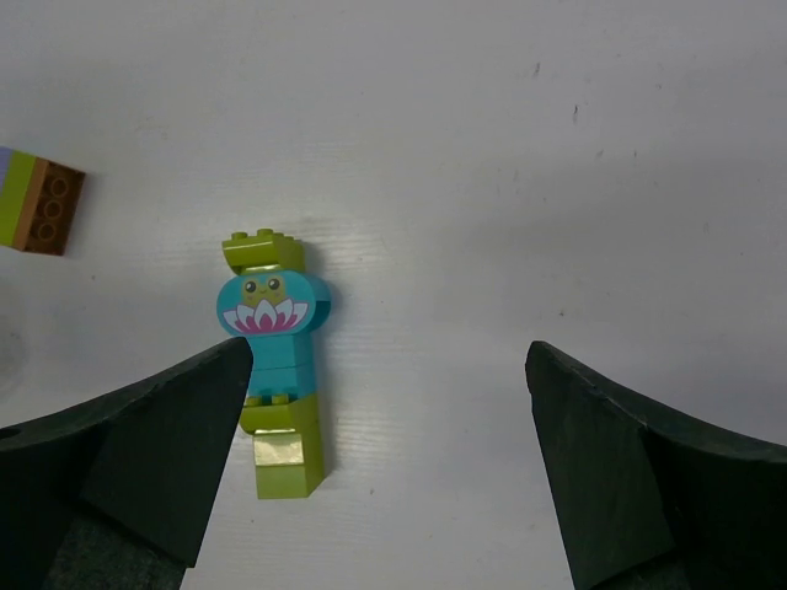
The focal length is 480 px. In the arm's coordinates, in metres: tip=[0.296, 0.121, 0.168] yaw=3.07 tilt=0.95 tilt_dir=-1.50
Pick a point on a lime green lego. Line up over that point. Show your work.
Lime green lego: pixel (263, 252)
Going straight down, the gripper lands at: (443, 337)
Error right in the image: about -0.099 m
Error up in the image: about 0.048 m
Image right, in the arm's axes = (cos(yaw), sin(yaw)) = (cos(3.07), sin(3.07)) = (-0.997, 0.072)
Image up, in the arm's axes = (-sin(yaw), cos(yaw)) = (-0.072, -0.997)
Move = error right * image right + error up * image up = -0.099 * (-0.997, 0.072) + 0.048 * (-0.072, -0.997) = (0.095, -0.055) m
New position = tip + move = (0.296, 0.121) + (0.095, -0.055) = (0.391, 0.066) m
Length of the move = sqrt(0.095^2 + (-0.055)^2) = 0.110 m
Lined up already (within 0.02 m)? 0.110 >= 0.02, so no
